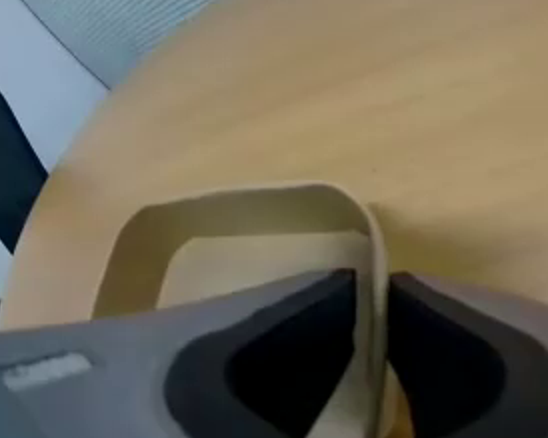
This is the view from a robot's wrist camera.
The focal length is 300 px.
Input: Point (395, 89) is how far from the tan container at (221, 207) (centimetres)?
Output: 14.2 centimetres
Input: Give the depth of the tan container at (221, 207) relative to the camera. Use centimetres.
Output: 17.9 centimetres
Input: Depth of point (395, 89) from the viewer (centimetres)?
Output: 18.8 centimetres
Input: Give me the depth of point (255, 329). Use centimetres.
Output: 8.1 centimetres
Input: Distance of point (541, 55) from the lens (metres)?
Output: 0.124 metres
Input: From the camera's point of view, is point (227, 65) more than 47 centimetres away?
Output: Nope
